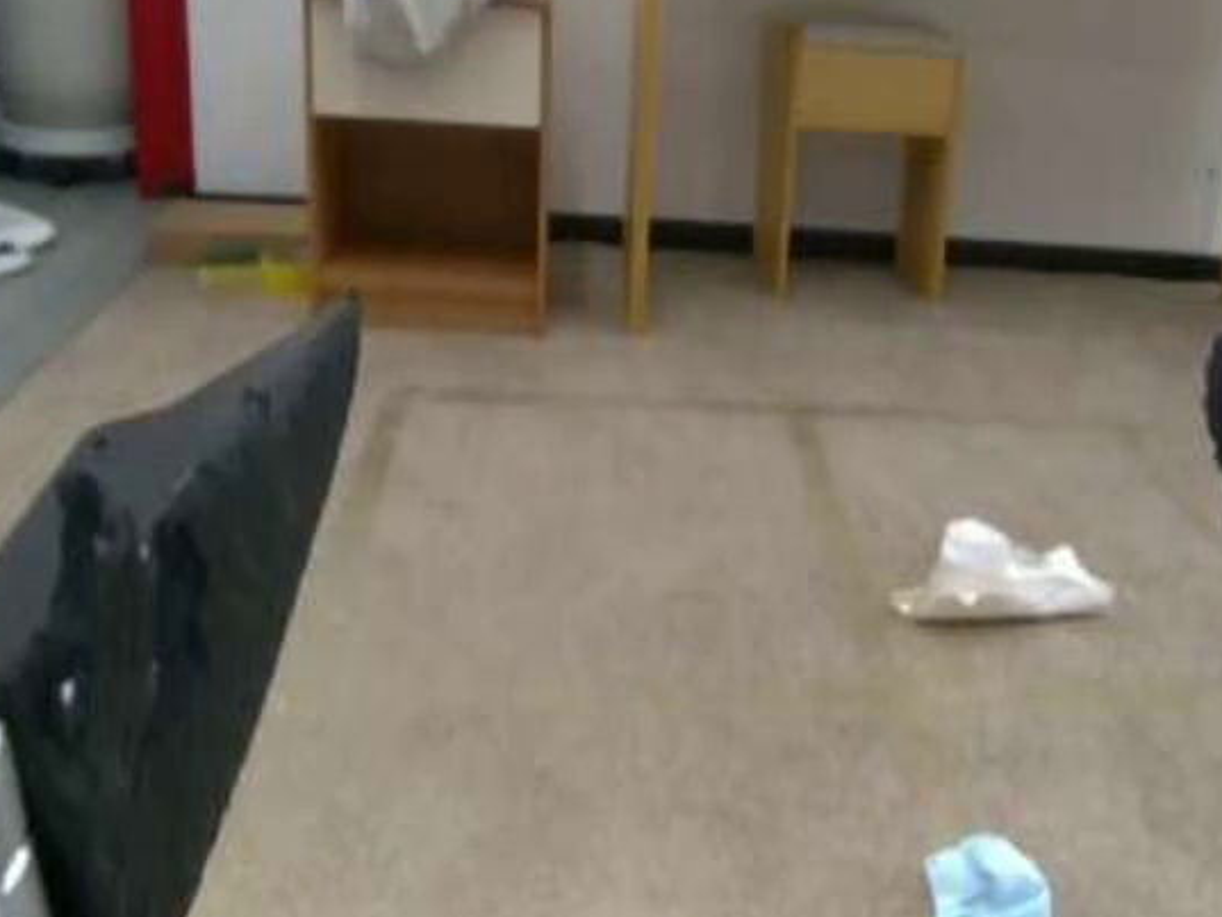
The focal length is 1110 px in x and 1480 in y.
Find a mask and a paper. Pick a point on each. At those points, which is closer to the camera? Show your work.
Mask: at (991, 902), depth ≈ 90.6 cm
Paper: at (1000, 574), depth ≈ 126.8 cm
Depths: 90.6 < 126.8
Closer to the camera: mask
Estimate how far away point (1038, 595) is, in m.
1.297
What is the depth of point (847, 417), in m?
1.764
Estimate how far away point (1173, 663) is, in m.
1.257
